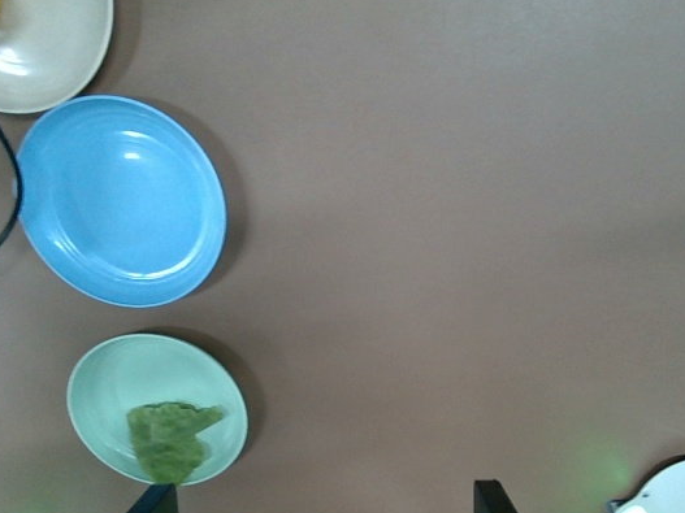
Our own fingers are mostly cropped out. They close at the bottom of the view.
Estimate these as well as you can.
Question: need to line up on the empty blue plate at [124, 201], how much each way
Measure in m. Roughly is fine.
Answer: Left 0.21 m / up 0.12 m.

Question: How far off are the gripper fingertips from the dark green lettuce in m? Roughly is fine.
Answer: Around 0.44 m.

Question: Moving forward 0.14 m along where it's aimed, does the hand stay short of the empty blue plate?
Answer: Yes.

